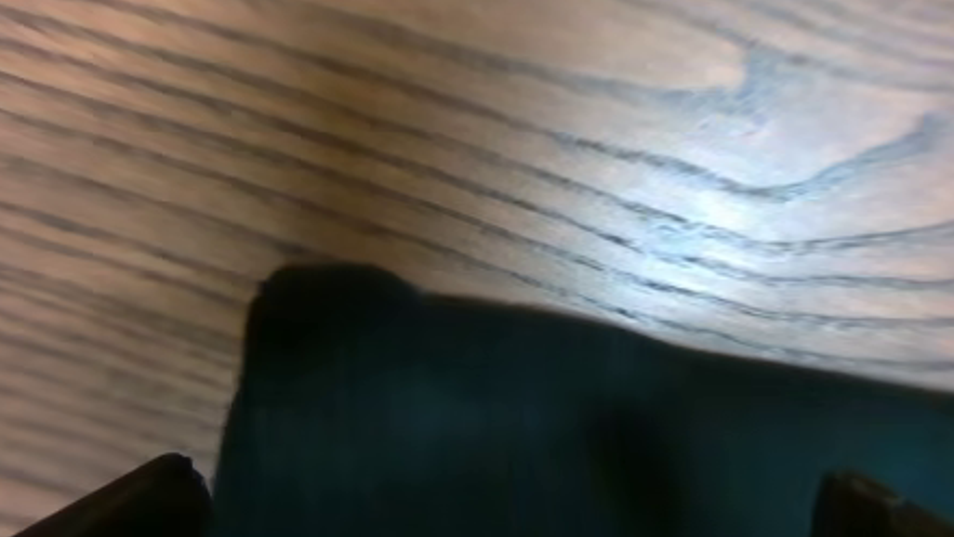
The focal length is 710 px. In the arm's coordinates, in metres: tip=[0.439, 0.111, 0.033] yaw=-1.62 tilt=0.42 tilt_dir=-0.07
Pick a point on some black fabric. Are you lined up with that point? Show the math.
Black fabric: pixel (511, 470)
Going straight down, the gripper lands at: (503, 414)
Offset right in the image ≈ 0.002 m
Offset up in the image ≈ -0.011 m
Image right, in the arm's axes = (cos(yaw), sin(yaw)) = (cos(-1.62), sin(-1.62)) = (-0.049, -0.999)
Image up, in the arm's axes = (-sin(yaw), cos(yaw)) = (0.999, -0.049)
Move = offset right × image right + offset up × image up = 0.002 × (-0.049, -0.999) + (-0.011) × (0.999, -0.049) = (-0.011, -0.001) m
Target = tip + move = (0.439, 0.111) + (-0.011, -0.001) = (0.428, 0.110) m
Length of the move = √((-0.011)² + (-0.001)²) = 0.011 m
Lined up (within 0.02 m)? 0.011 < 0.02, so yes
